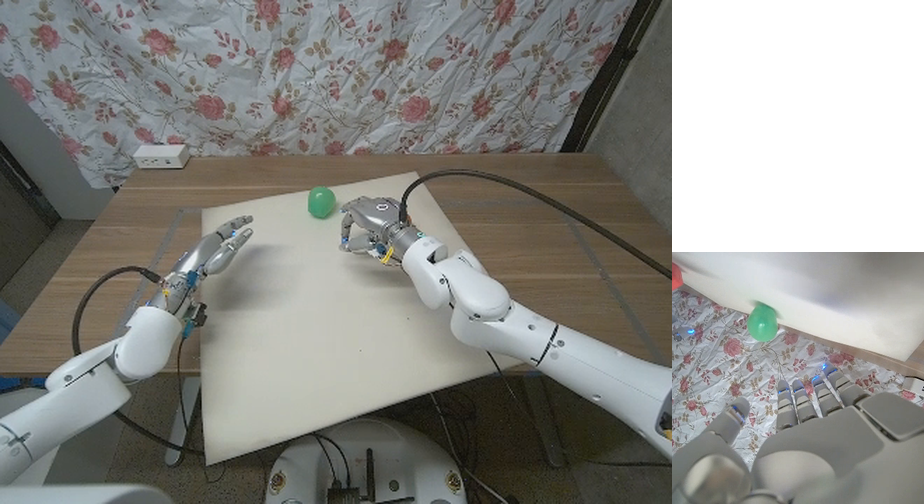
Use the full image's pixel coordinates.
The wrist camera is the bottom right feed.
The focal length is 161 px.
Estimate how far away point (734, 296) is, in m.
0.38
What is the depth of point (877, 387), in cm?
60.2
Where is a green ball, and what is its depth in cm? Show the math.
Position in the image: (762, 320)
Opposite edges: (748, 318), (777, 326)
Size in pixels = √((777 − 748)² + (326 − 318)²) = 30 px
True size ≈ 6.3 cm
Distance = focal length × true size ÷ size in pixels = 161 × 6.3 ÷ 30 = 33.8 cm
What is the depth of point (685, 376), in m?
0.77
